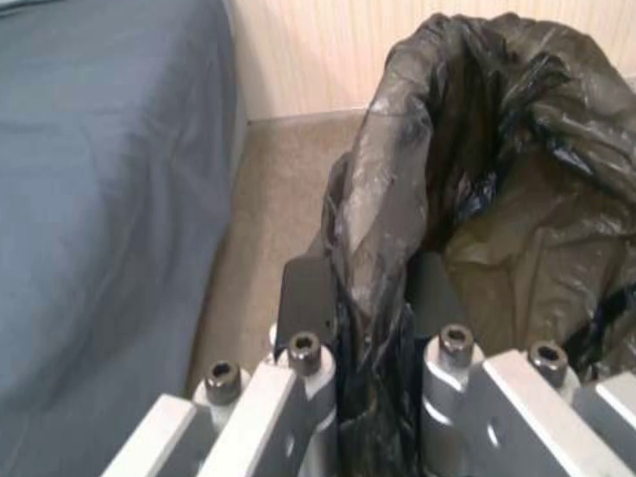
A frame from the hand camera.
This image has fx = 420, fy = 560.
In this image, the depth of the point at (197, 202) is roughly 22.7 in.
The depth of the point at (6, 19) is 28.7 in.
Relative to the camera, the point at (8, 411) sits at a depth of 13.0 in.
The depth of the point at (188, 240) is 21.5 in.
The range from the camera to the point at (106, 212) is 16.4 in.
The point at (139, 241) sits 17.8 in from the camera.
